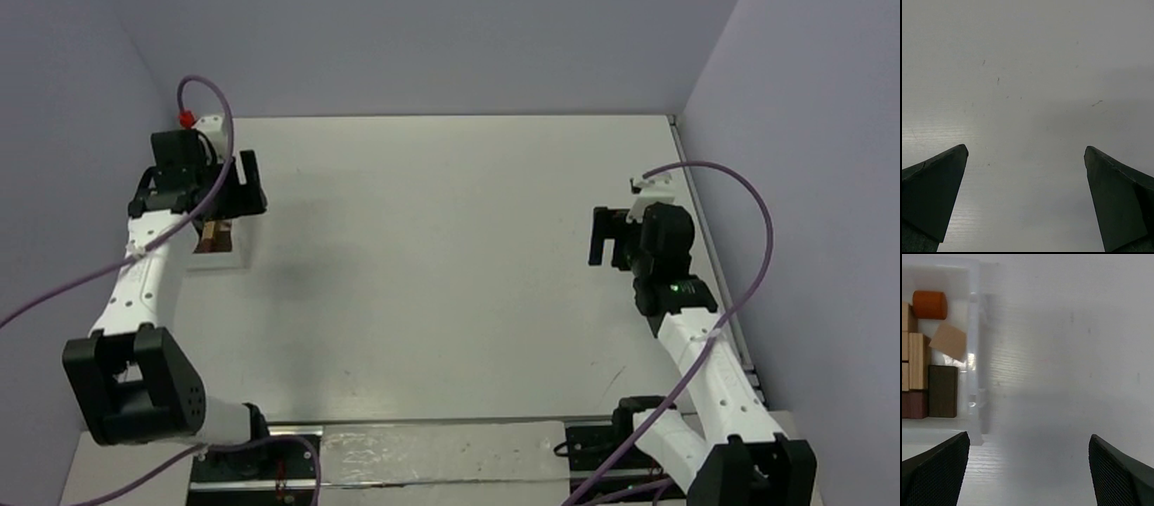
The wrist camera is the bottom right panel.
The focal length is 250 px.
How broad is the orange-brown cylinder near (x=929, y=305) (mm)?
I'd say 35 mm.
Of the two, the white tabletop near (x=1121, y=349) and the pale tan bar near (x=917, y=360), which one is farther back?
the white tabletop
